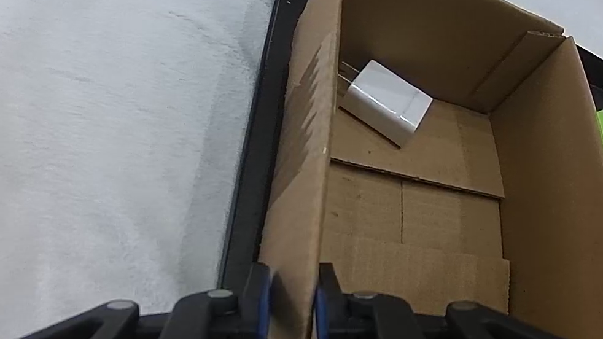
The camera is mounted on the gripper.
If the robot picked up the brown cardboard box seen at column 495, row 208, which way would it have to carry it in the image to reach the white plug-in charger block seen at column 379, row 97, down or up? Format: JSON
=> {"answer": "up"}
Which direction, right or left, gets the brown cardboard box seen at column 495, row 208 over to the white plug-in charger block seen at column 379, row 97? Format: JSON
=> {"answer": "left"}
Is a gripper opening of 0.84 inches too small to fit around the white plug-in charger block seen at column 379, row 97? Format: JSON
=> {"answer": true}
